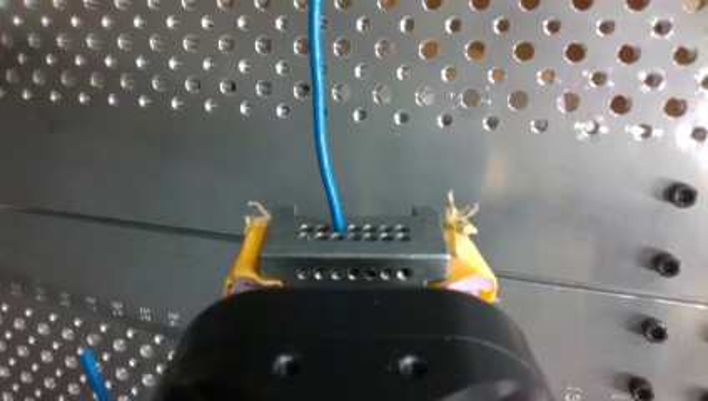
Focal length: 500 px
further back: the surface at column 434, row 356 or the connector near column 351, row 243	the connector near column 351, row 243
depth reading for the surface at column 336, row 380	71 mm
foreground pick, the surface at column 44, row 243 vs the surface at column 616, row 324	the surface at column 616, row 324
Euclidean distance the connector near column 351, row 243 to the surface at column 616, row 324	168 mm
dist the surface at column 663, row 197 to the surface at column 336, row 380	192 mm
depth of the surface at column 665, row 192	208 mm
